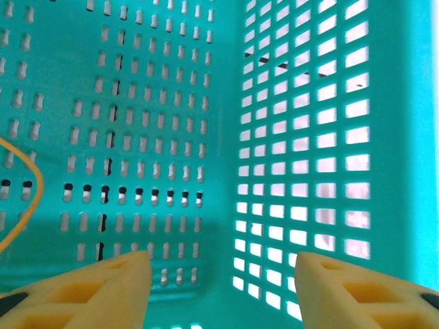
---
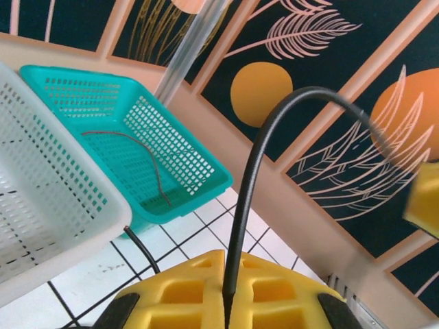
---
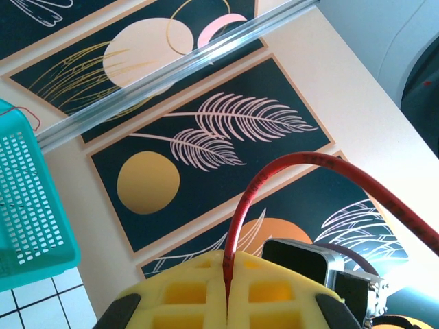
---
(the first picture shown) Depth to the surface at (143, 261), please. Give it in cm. 8.5 cm
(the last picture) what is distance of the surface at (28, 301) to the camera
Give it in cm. 47.3 cm
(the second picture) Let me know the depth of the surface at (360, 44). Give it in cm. 60.8 cm
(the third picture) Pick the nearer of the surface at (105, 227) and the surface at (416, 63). the surface at (105, 227)
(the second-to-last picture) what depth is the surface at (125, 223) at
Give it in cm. 32.1 cm
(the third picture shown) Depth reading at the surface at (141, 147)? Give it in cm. 78.1 cm
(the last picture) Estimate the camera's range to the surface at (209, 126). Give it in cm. 77.6 cm
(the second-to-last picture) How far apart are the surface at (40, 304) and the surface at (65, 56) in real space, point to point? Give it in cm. 47.6 cm
